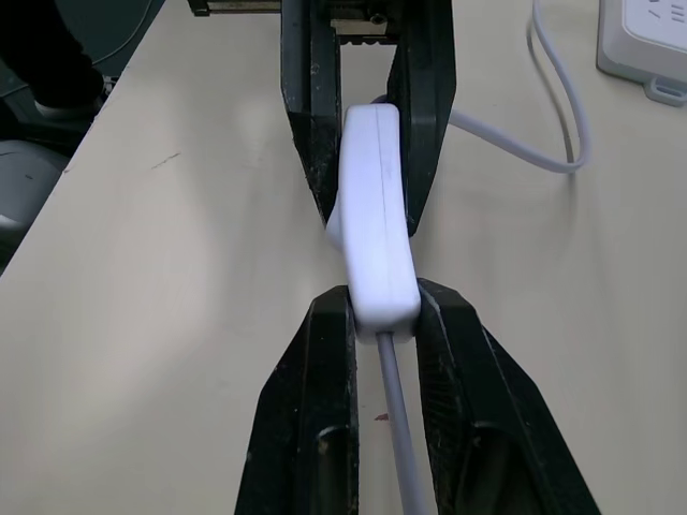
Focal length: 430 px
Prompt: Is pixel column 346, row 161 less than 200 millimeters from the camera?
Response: Yep.

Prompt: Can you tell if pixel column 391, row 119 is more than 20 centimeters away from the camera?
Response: Nope.

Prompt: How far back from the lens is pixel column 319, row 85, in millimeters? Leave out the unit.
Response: 108

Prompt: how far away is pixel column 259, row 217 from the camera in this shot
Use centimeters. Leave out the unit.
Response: 19.6

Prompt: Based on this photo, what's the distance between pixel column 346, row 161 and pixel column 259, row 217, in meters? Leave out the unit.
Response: 0.108

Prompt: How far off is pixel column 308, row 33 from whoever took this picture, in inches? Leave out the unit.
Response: 4.4

